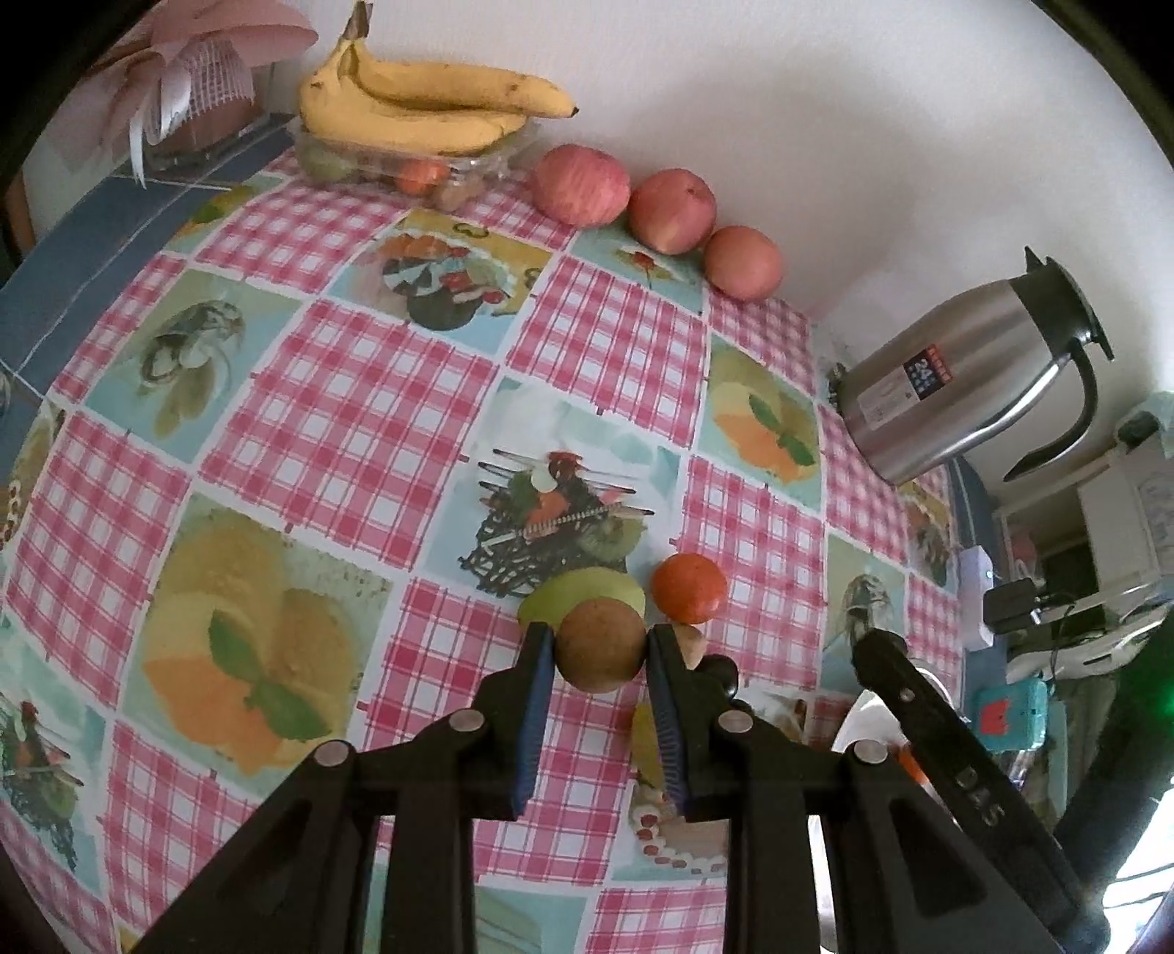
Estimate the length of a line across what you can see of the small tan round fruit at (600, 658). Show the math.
Actual span ≈ 2.6 cm
Edges: (600, 597), (600, 693)
Span in the image = 693 − 597 = 96 px
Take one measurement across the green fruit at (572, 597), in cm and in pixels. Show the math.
Actual span ≈ 5.0 cm
Edges: (520, 605), (640, 588)
Span in the image = √((640 − 520)² + (605 − 588)²) = 121 px
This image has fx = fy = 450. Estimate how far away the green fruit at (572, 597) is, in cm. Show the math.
Distance from the camera = focal length × actual span ÷ span in the image = 450 × 5.0 ÷ 121 = 18.6 cm
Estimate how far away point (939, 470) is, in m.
0.436
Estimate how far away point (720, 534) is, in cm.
25.7
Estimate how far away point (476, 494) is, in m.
0.208
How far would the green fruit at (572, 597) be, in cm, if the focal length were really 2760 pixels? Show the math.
Distance from the camera = focal length × actual span ÷ span in the image = 2760 × 5.0 ÷ 121 = 114.0 cm
